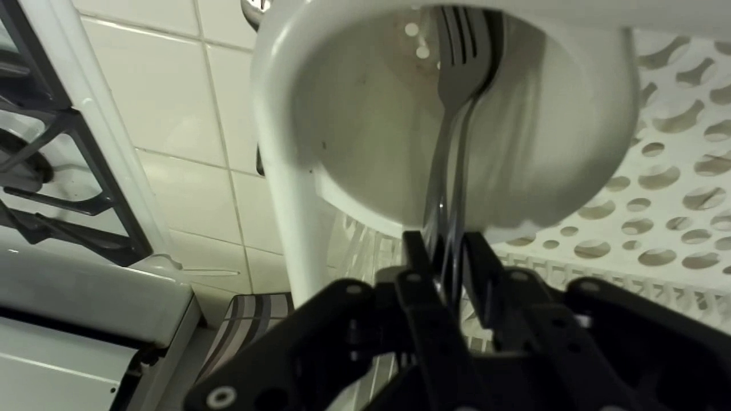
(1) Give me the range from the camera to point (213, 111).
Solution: around 30.6 cm
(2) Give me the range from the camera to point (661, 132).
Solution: around 23.8 cm
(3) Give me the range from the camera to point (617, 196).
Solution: around 27.7 cm
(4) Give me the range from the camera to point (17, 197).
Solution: around 45.3 cm
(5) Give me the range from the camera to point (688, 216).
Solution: around 27.3 cm
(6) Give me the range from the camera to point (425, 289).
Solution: around 12.1 cm
